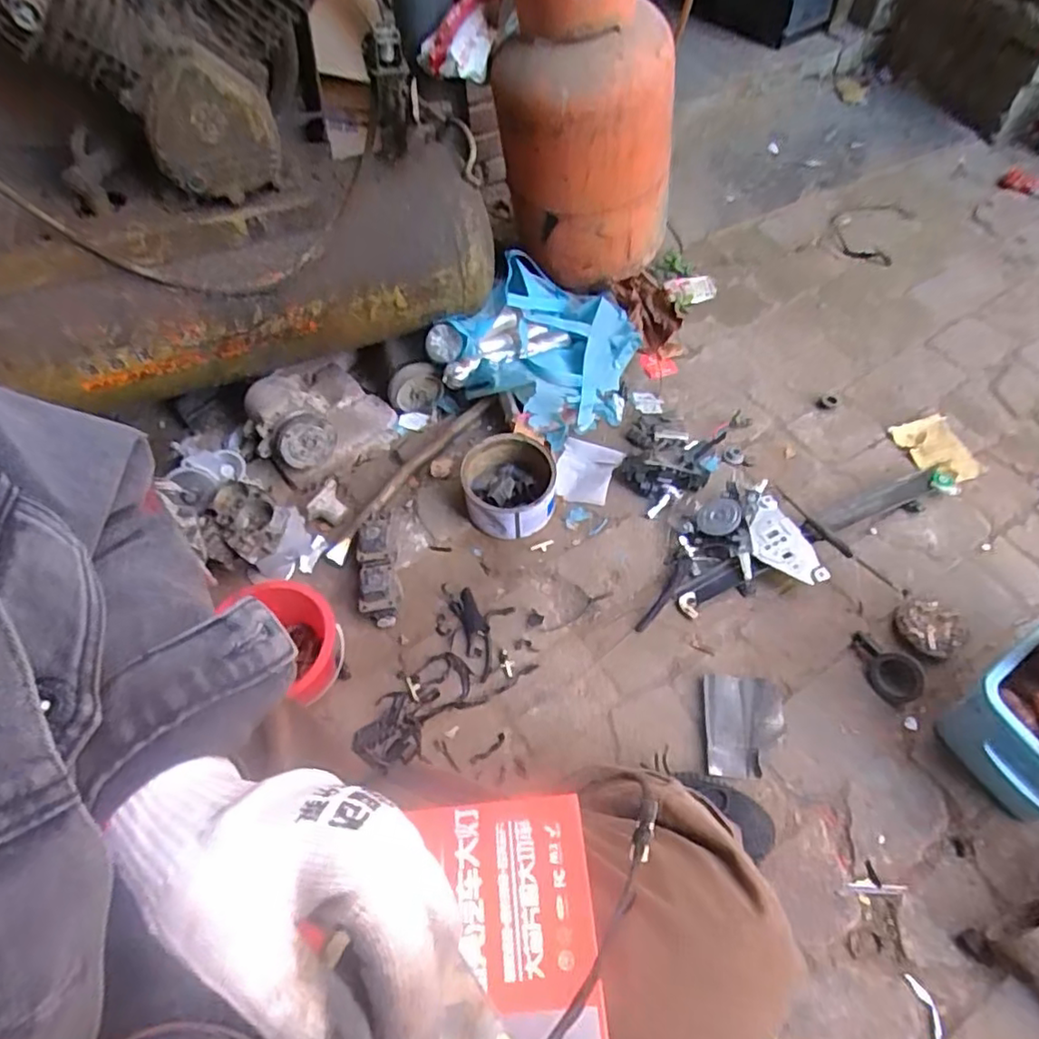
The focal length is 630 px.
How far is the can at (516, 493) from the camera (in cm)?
104.0
